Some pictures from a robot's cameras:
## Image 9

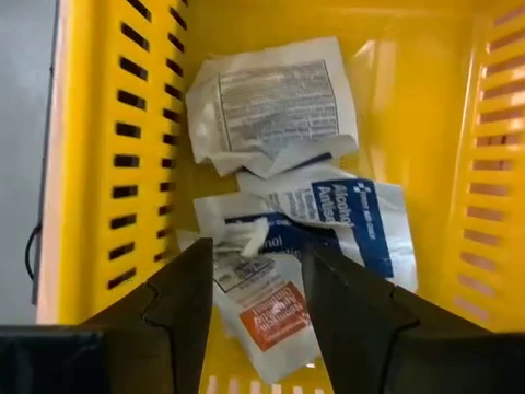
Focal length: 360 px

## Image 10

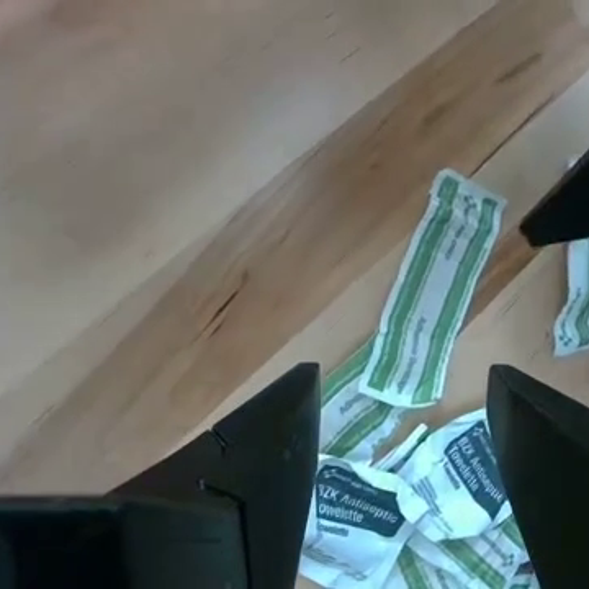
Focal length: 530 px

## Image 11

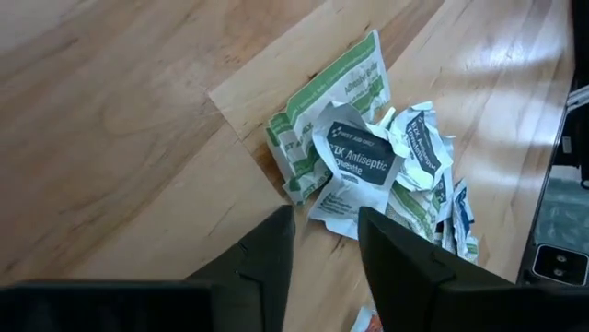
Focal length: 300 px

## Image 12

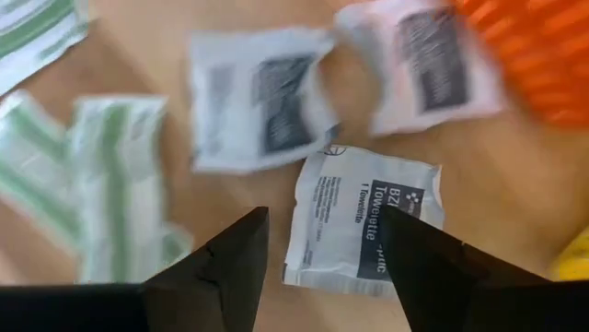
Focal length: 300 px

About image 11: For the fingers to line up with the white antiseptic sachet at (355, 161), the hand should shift 1.4 centimetres right.
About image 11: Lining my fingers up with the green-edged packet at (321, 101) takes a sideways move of 0.1 centimetres left.
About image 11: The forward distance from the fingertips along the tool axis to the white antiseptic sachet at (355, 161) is 1.8 centimetres.
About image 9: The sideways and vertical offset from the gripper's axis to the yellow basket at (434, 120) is 5.4 centimetres right and 4.1 centimetres up.
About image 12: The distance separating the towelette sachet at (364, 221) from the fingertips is 1.4 centimetres.
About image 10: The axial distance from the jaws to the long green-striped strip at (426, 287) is 8.5 centimetres.
